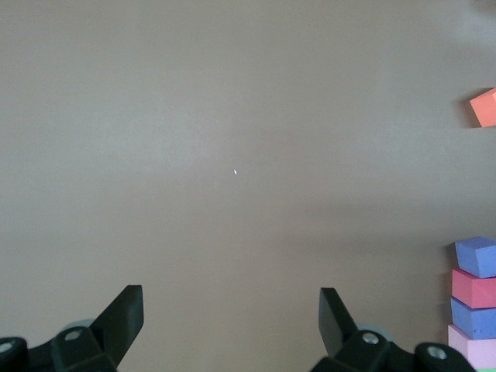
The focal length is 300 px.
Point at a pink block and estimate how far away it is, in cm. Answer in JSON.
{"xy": [474, 291], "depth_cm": 59.5}
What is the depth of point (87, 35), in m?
0.613
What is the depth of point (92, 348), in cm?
9.9
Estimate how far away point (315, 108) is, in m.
0.621
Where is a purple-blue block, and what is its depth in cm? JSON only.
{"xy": [476, 253], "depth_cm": 58.7}
